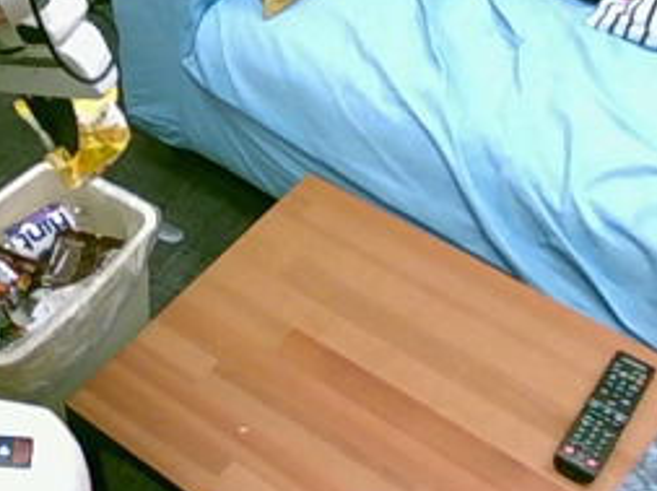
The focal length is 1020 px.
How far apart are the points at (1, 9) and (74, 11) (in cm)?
11.9
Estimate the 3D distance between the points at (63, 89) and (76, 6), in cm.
9.6
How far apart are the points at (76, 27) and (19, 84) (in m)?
0.125
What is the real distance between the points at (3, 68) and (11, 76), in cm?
1.1
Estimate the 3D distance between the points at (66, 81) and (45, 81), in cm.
3.0
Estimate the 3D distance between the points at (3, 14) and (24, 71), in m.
0.175
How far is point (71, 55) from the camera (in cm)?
100.8
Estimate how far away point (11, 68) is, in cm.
108.4
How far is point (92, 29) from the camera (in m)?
1.025
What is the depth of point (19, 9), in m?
0.907
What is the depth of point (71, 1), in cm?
101.3
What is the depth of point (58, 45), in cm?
99.6
